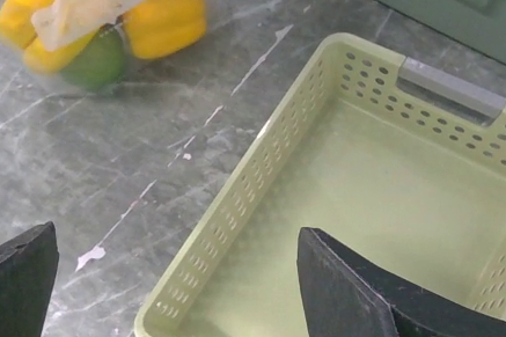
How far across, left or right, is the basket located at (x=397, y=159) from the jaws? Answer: 18.5 centimeters to the right
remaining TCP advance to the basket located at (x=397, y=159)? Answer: 22.0 centimeters
